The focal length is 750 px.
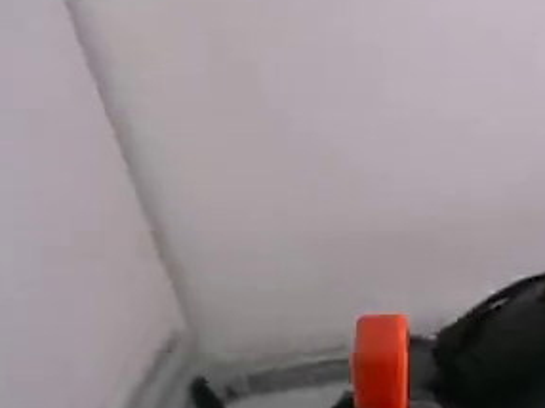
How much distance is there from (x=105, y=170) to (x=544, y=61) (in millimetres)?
563

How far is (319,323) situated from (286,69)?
0.357m

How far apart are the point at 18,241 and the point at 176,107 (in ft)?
0.930

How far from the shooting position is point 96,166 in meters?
0.961

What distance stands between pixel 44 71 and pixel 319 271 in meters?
0.423

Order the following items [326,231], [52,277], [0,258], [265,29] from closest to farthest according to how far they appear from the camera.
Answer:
[0,258], [52,277], [265,29], [326,231]

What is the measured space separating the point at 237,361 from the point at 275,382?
6.8 centimetres

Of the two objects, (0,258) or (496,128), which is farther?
(496,128)

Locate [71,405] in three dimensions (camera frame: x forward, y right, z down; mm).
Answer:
(823, -205, 208)

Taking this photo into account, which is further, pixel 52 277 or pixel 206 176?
pixel 206 176

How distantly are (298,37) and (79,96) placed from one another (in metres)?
0.279

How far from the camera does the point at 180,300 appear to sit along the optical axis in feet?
3.572

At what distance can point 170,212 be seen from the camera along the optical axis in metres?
1.044

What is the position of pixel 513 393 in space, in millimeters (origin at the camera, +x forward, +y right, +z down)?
(293, 97, 77)

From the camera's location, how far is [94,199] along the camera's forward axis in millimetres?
947

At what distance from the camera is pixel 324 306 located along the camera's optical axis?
3.416ft

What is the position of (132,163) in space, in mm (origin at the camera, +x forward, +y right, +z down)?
(1032, -182, -56)

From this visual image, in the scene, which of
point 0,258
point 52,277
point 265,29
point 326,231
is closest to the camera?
point 0,258

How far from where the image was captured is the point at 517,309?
0.302 meters

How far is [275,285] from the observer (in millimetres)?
1046

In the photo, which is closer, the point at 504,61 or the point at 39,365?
the point at 39,365

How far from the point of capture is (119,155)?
1.024 metres

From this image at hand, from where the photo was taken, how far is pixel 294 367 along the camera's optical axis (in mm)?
1037
